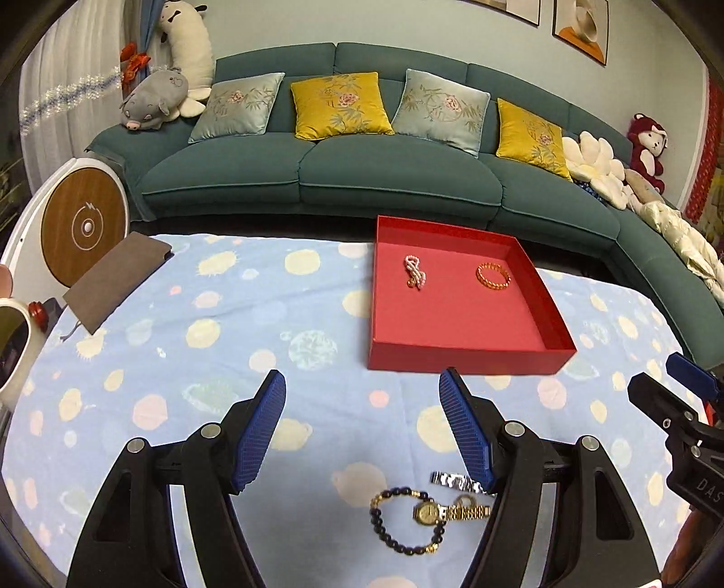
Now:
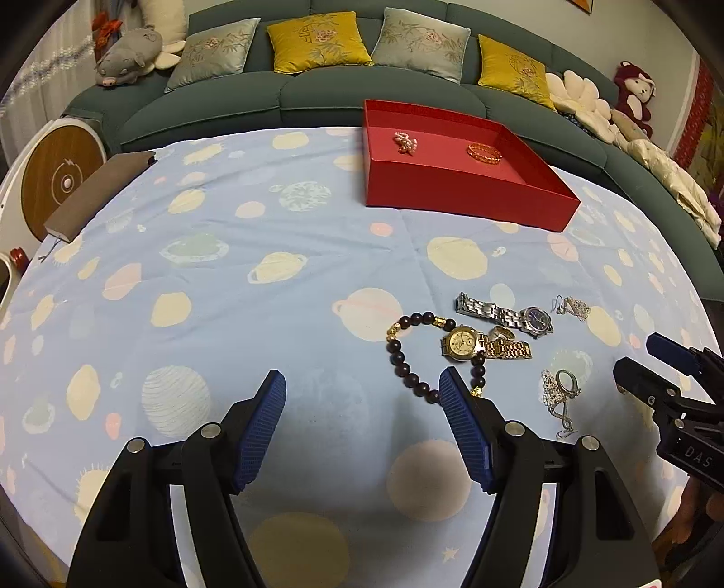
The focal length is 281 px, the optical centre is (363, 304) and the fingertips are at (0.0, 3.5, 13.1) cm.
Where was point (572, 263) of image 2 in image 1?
[557, 410]
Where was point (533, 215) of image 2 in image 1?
[527, 368]
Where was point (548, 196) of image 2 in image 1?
[544, 355]
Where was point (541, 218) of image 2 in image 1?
[535, 367]
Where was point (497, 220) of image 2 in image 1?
[491, 375]
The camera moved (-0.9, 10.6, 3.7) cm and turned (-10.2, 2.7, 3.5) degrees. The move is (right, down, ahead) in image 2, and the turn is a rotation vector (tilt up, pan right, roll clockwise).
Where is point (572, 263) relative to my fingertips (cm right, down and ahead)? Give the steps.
Same point in image 1: (557, 410)
Lens distortion: too large to triangulate
Estimated depth: about 23.8 cm
Right of the camera: about 22.4 cm
Down from the camera: about -4.4 cm
From the fingertips = (right, down, depth) - fingertips = (22.4, -4.4, 23.8) - (0.0, 3.5, 13.1) = (22.4, -7.9, 10.7) cm
Would closing now pinch that exact spot? no
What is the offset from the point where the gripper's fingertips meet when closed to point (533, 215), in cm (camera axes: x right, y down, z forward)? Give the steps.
Same point in image 1: (527, 368)
Lens distortion: too large to triangulate
Estimated depth: about 25.0 cm
Right of the camera: about 18.1 cm
Down from the camera: about -9.5 cm
From the fingertips = (right, down, depth) - fingertips = (18.1, -9.5, 25.0) - (0.0, 3.5, 13.1) = (18.1, -13.0, 11.9) cm
Would closing now pinch that exact spot? no
